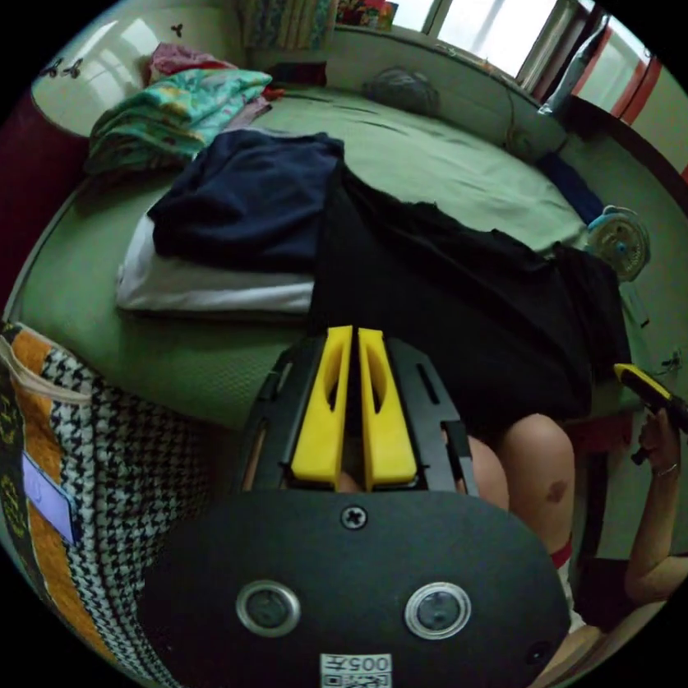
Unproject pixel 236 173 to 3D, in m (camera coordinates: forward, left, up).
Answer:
(0.296, 0.180, 0.275)

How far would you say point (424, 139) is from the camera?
30.16 inches

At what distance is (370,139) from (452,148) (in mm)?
501

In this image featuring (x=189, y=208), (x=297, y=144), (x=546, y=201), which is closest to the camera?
(x=189, y=208)

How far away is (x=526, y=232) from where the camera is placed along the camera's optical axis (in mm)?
567

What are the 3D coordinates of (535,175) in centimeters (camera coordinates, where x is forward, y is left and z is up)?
(103.5, -136.7, 123.3)

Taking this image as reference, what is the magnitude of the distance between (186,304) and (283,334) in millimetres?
147

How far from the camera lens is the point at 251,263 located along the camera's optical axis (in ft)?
1.004

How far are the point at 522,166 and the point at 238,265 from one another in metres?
1.964

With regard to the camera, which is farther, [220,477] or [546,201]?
[546,201]

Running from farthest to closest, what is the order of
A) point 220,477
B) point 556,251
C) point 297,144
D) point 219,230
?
1. point 220,477
2. point 556,251
3. point 297,144
4. point 219,230

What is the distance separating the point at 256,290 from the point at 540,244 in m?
0.839

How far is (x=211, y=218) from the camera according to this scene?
0.263 meters

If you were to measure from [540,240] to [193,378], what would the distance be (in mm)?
1005

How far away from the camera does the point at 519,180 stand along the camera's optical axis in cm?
84.5

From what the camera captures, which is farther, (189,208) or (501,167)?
(501,167)

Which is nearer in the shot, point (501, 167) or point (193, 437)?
point (193, 437)

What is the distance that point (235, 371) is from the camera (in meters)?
0.315

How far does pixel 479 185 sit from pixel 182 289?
94.2 centimetres

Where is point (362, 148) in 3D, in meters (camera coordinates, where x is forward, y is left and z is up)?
(0.585, -0.048, 0.626)

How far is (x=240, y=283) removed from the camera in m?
0.309

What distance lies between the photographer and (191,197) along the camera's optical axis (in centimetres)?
22.8

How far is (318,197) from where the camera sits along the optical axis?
0.347 metres
